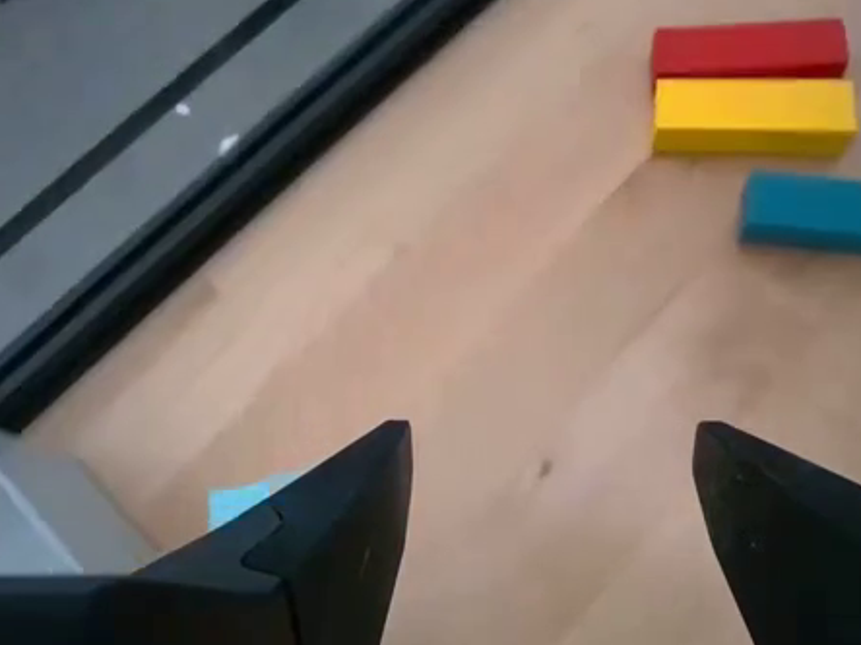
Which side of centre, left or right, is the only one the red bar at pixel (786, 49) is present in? Right
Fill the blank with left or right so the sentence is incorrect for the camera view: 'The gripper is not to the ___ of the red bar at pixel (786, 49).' Left
